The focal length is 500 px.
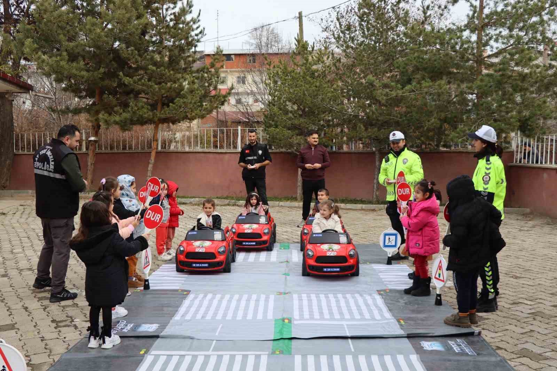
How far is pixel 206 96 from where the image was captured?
1644cm

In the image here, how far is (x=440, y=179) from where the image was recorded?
1542 cm

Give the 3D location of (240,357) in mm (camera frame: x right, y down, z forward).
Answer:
(-311, 1391, 4062)

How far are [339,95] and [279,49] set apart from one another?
19735 millimetres

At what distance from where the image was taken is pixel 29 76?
990 inches

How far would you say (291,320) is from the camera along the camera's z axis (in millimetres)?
4922

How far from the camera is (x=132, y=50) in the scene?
50.7ft

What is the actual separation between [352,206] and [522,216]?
4530 mm

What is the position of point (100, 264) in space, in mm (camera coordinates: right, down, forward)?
(-1526, 677, 4316)

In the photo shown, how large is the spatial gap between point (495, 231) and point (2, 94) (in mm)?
17401

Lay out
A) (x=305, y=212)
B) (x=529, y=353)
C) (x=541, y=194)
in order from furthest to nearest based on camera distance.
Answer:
1. (x=541, y=194)
2. (x=305, y=212)
3. (x=529, y=353)

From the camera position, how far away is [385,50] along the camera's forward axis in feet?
46.9

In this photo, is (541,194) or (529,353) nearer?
(529,353)

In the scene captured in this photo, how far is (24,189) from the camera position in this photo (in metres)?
18.4

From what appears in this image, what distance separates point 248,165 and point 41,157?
5.11 meters

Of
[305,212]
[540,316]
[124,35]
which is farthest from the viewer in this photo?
[124,35]

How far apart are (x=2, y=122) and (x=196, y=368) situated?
1700 cm

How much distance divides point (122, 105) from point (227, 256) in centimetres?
1103

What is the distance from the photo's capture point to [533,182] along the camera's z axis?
43.4 feet

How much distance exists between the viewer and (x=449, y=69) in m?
13.6

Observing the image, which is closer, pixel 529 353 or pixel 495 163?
pixel 529 353

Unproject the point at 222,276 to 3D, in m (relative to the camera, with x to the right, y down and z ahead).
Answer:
(-0.75, 1.22, 6.73)

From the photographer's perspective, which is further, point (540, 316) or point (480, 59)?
point (480, 59)
